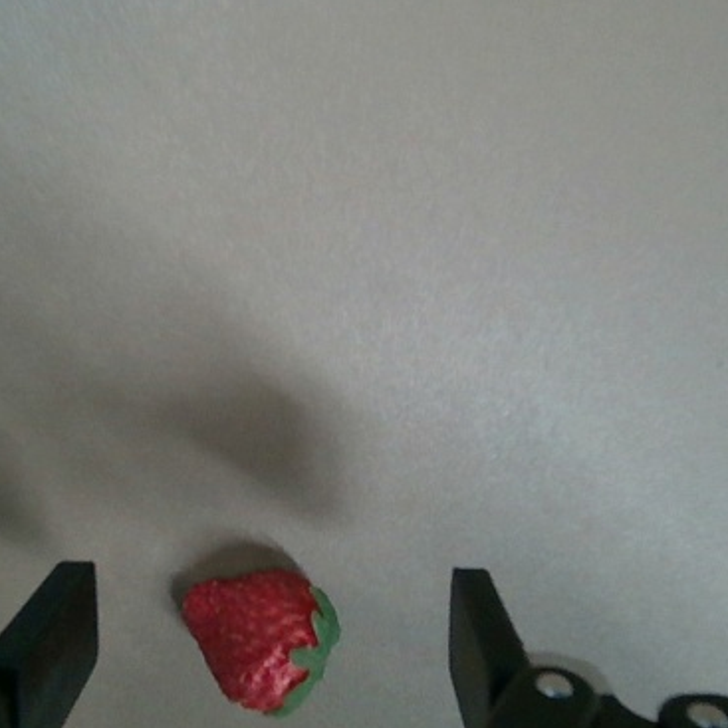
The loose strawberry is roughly 3.0 centimeters across.
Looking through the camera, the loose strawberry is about 16.9 centimeters away.
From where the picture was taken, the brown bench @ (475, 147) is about 18.2 centimeters away.
